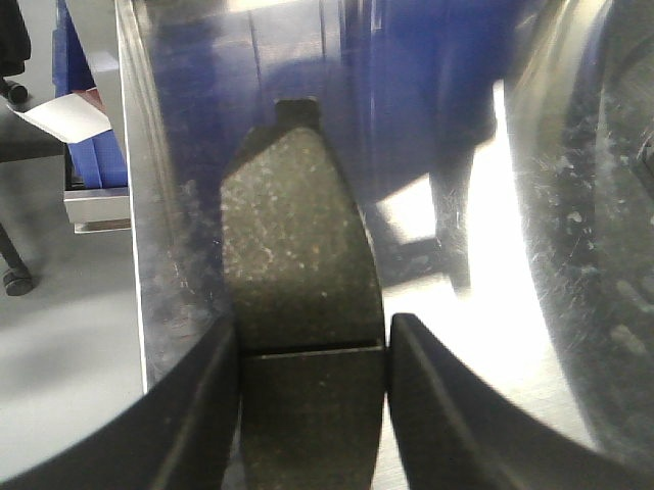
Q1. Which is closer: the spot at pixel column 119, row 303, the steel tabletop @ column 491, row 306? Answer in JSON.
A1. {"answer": "steel tabletop @ column 491, row 306"}

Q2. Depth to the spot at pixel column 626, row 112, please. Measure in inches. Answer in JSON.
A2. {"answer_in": 18.7}

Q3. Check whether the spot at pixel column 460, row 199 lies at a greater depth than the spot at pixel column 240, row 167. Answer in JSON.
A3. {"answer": true}

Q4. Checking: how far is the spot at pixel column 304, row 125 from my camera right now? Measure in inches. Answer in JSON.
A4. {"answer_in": 4.4}

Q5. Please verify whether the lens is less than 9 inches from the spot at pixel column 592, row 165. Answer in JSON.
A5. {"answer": false}

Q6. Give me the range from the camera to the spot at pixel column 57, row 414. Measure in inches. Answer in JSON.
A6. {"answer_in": 42.4}

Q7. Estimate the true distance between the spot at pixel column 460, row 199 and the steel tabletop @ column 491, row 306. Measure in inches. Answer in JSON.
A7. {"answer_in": 3.6}

